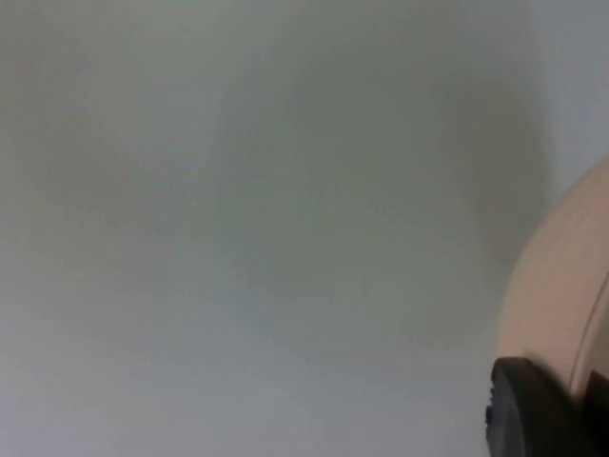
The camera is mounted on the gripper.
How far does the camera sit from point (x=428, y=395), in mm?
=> 265 millimetres.
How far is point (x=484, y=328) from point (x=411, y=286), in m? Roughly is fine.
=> 0.04 metres.
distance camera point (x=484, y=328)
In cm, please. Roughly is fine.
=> 27 centimetres.
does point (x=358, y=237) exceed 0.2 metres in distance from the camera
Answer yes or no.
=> Yes.
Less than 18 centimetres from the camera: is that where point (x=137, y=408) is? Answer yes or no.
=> No.
